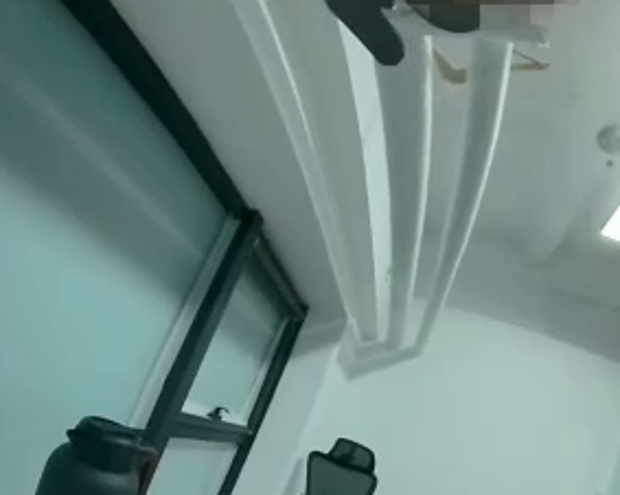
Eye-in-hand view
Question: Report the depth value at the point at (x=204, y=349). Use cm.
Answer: It's about 111.5 centimetres away.

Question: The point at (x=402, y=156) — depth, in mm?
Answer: The camera is 1184 millimetres from the point at (x=402, y=156).

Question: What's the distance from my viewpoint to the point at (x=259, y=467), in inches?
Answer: Depth: 62.3 inches.

